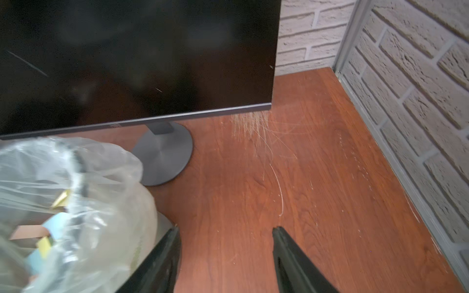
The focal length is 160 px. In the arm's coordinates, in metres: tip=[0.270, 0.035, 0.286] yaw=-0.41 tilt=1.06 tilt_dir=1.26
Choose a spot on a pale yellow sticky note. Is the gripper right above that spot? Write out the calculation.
Pale yellow sticky note: at (43, 244)
Where the gripper would land: (252, 255)
Gap right in the picture: about -0.308 m
Gap up in the picture: about 0.006 m
Picture right, in the arm's axes = (cos(yaw), sin(yaw)) = (cos(-0.41), sin(-0.41)) = (0.917, -0.399)
Picture up, in the arm's axes = (-sin(yaw), cos(yaw)) = (0.399, 0.917)
Move = gap right * picture right + gap up * picture up = -0.308 * (0.917, -0.399) + 0.006 * (0.399, 0.917) = (-0.280, 0.128) m
Goal = tip + move = (0.270, 0.035) + (-0.280, 0.128) = (-0.010, 0.163) m
Distance to move = sqrt((-0.280)^2 + 0.128^2) = 0.308 m
Lined up (within 0.02 m)? 0.308 >= 0.02, so no
